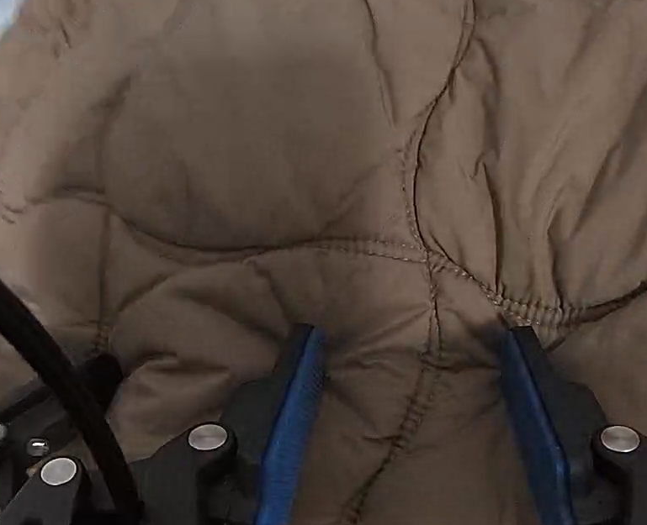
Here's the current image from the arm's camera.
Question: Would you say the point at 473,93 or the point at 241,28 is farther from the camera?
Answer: the point at 241,28

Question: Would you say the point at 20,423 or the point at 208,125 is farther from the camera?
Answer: the point at 208,125

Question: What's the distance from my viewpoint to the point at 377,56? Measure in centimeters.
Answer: 12.8 cm

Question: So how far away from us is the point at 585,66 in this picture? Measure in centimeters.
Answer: 11.0 cm

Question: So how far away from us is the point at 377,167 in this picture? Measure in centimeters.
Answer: 12.1 cm

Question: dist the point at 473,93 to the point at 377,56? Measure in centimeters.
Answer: 2.8 cm

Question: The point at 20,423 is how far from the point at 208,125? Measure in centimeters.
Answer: 9.7 cm

